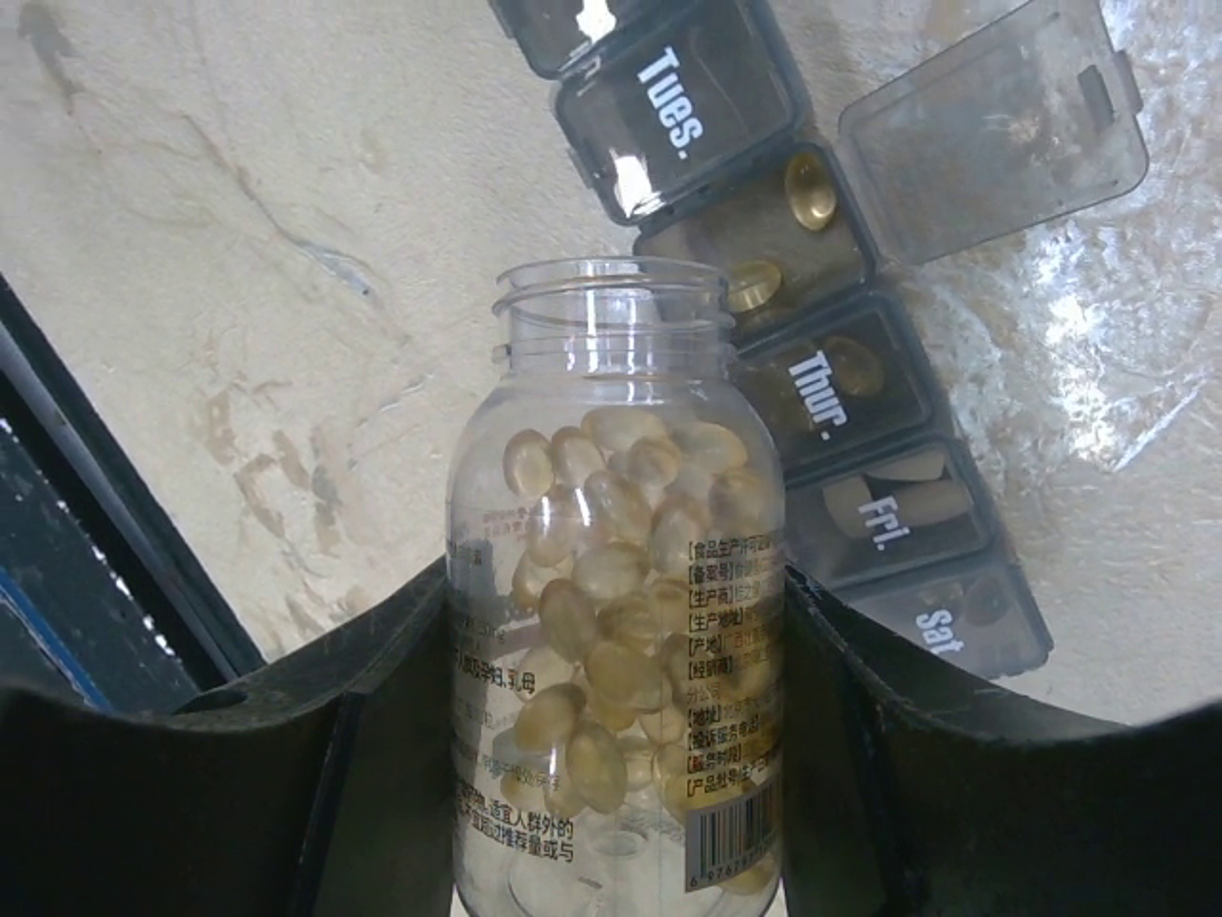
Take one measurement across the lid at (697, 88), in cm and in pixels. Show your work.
True span ≈ 4.0 cm
Edges: (573, 159), (782, 40)
Span in the image = √((782 - 573)² + (159 - 40)²) = 241 px
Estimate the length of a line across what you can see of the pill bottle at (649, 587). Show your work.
True span ≈ 4.7 cm
Edges: (451, 587), (781, 587)
Span in the image = 781 - 451 = 330 px
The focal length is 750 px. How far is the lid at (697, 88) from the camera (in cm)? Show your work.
Distance = focal length × true span / span in the image = 750 × 4.0 / 241 = 12.4 cm
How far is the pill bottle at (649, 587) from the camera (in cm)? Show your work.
Distance = focal length × true span / span in the image = 750 × 4.7 / 330 = 10.7 cm
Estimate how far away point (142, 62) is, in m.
0.180
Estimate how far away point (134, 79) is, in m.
0.183
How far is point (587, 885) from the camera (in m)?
0.094
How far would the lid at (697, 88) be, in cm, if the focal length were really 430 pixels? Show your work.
Distance = focal length × true span / span in the image = 430 × 4.0 / 241 = 7.1 cm
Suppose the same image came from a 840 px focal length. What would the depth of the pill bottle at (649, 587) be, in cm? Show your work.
Distance = focal length × true span / span in the image = 840 × 4.7 / 330 = 12.0 cm
